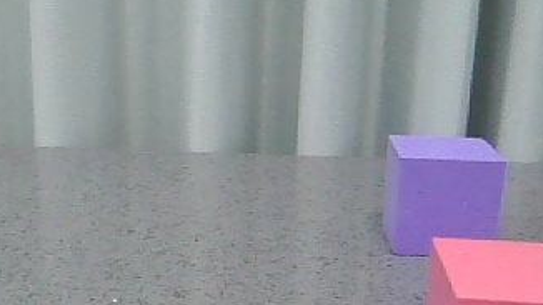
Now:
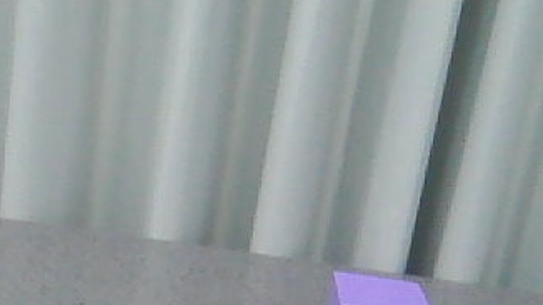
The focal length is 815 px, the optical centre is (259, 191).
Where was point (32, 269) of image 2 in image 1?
[72, 182]
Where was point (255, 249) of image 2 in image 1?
[302, 151]
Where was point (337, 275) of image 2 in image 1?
[395, 139]
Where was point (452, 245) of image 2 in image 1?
[512, 124]
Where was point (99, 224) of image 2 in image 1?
[137, 146]
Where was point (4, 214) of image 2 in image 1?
[38, 142]
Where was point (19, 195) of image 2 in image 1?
[51, 121]
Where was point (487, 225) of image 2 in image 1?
out of view
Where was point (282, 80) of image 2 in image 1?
out of view
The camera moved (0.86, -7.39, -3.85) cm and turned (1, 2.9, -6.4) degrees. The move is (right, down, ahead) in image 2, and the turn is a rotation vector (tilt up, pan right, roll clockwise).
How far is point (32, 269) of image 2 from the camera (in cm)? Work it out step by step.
In image 1: (72, 182)
Lens distortion: small
Without the rotation = (72, 182) rotated by (-1, -2.9, 6.4) degrees = (30, 173)
Shift in y = 173 - 269 = -96 px
Pixels from centre = 173 - 191 = -18 px
Depth = (focal length × move down - pixels from centre × move ahead) / shift = (815 × (-7.39) - (-18) × (-3.85)) / (-96) = (-6022.85 - 69.3) / (-96) = -6092.15 / (-96) = 63.5 cm
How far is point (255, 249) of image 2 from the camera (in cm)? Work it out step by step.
In image 1: (302, 151)
Lens distortion: small
Without the rotation = (302, 151) rotated by (-1, -2.9, 6.4) degrees = (264, 168)
Shift in y = 168 - 249 = -81 px
Pixels from centre = 168 - 191 = -23 px
Depth = (focal length × move down - pixels from centre × move ahead) / shift = (815 × (-7.39) - (-23) × (-3.85)) / (-81) = (-6022.85 - 88.55) / (-81) = -6111.4 / (-81) = 75.4 cm
